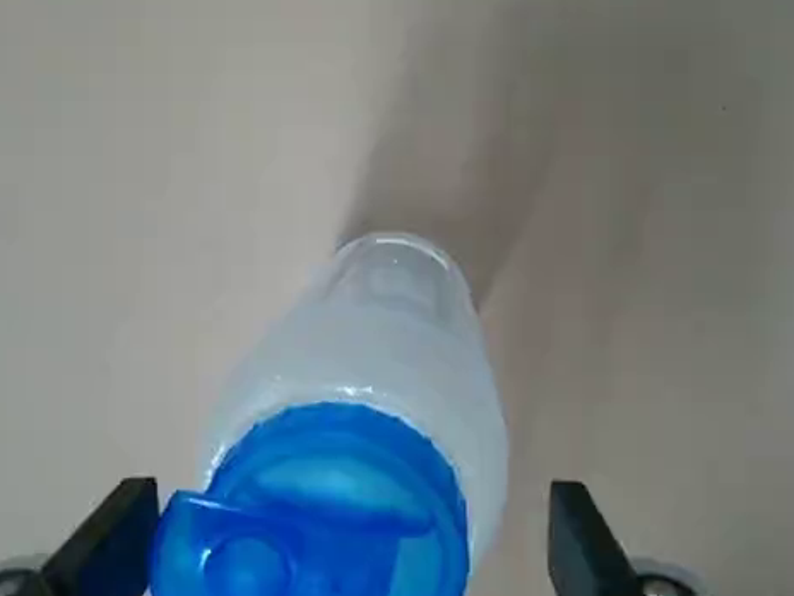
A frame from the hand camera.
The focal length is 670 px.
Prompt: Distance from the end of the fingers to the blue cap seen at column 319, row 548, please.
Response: Around 2.4 cm to the blue cap seen at column 319, row 548.

